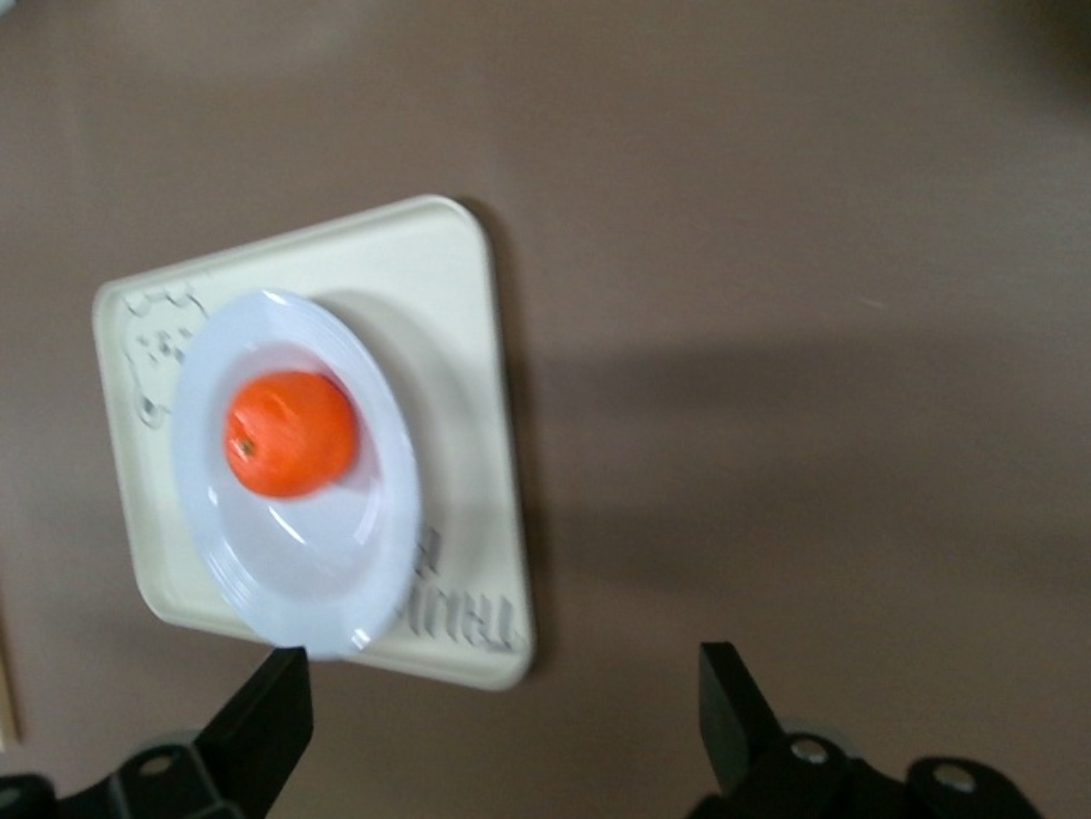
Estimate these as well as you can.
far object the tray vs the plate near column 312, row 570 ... The plate.
